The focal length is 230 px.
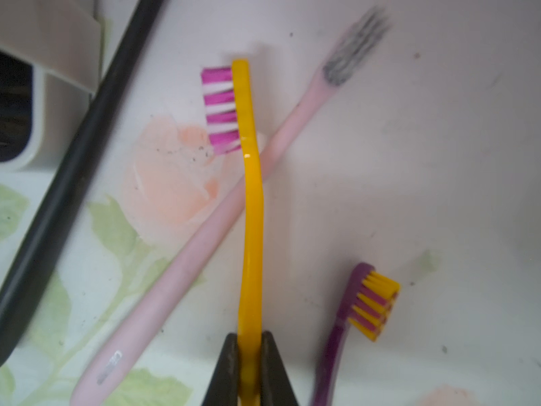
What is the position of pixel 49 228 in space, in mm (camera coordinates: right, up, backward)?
(-87, -9, -80)

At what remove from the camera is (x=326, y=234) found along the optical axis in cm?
9.5

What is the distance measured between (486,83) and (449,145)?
0.023 meters

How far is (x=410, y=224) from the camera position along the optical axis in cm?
9.8

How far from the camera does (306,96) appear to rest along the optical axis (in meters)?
0.087

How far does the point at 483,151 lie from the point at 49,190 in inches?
6.48

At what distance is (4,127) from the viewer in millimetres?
66

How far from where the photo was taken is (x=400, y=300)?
0.102 meters

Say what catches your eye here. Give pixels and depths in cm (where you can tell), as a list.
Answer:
- yellow toothbrush [250,210]
- pink toothbrush [174,267]: 9.0 cm

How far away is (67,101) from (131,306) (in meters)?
0.078

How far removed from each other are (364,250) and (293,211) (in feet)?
0.108

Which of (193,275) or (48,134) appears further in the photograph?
(193,275)

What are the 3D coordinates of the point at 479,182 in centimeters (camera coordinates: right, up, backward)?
(8.0, 0.7, -9.8)

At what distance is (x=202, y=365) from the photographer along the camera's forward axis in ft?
0.326

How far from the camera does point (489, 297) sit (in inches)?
4.15

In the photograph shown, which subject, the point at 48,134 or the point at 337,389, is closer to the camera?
the point at 48,134

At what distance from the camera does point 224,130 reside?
0.274 feet
